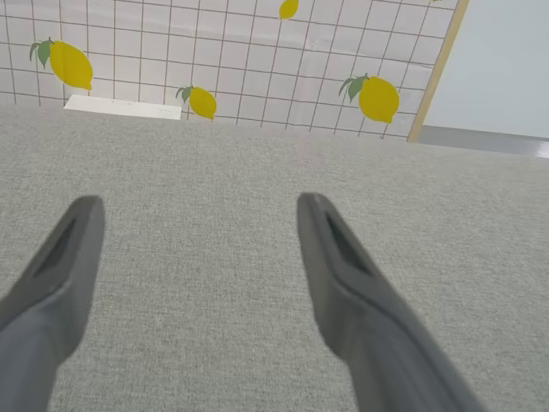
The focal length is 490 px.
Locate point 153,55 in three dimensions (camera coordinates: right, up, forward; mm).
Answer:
(-216, 272, 849)

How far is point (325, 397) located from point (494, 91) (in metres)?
1.090

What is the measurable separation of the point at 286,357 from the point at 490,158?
30.6 centimetres

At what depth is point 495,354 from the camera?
0.263m

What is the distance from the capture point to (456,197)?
38.3 centimetres

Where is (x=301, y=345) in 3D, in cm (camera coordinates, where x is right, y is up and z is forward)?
(1.1, -6.5, 24.1)

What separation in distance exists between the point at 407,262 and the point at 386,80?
68.5cm

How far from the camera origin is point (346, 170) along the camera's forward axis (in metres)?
0.391

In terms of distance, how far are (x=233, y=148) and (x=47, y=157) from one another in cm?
14.3

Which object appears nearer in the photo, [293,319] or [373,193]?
[293,319]

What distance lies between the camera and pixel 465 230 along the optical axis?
34.8cm

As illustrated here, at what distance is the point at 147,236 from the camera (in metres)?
0.280

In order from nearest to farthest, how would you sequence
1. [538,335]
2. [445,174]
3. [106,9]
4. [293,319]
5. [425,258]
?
[293,319]
[538,335]
[425,258]
[445,174]
[106,9]

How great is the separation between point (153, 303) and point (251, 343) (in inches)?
2.01

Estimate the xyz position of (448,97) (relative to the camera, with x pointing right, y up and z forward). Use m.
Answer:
(0.371, 0.240, 1.150)

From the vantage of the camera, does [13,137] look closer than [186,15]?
Yes

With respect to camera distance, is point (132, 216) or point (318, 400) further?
point (132, 216)

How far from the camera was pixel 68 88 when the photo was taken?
0.863 m

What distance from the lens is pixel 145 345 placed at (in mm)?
220

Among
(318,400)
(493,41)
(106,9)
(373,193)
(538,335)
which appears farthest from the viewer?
(493,41)

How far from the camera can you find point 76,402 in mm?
194

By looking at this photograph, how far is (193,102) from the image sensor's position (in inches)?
35.83

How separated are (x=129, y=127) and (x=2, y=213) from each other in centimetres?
15.3
